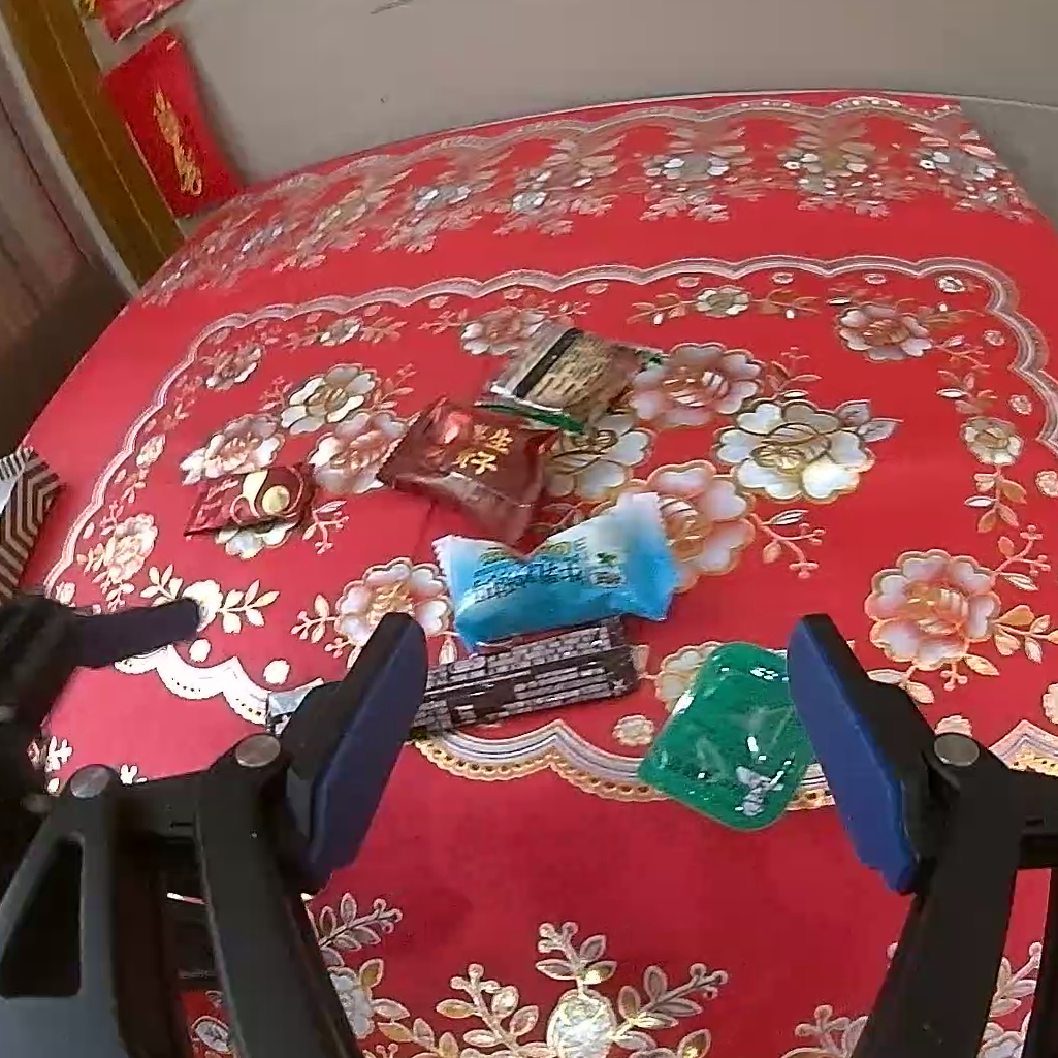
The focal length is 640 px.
> Measured side to side, is the dark red packet seen at (467, 457) larger than 2 centimeters?
yes
> What depth does the camera see the small green packet seen at (730, 750) at? No need to be exact.
~16 centimeters
> hey which is further back, the red flowered cloth seen at (897, 420) or the blue packet seen at (610, 565)
the red flowered cloth
> What's the straight distance from the red flowered cloth seen at (897, 420) over to the dark red packet seen at (467, 457)? No need to be exact.
~18 centimeters
